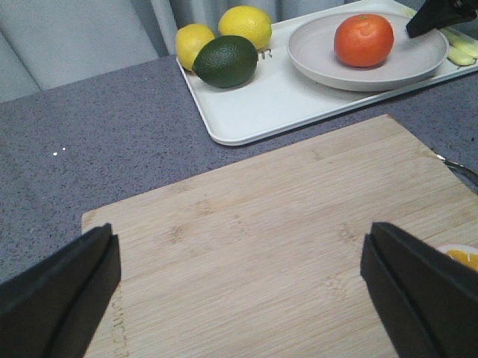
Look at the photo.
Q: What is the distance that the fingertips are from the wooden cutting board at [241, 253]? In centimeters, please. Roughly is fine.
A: 18 cm
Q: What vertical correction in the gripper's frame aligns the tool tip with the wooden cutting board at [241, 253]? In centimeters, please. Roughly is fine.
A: down by 10 cm
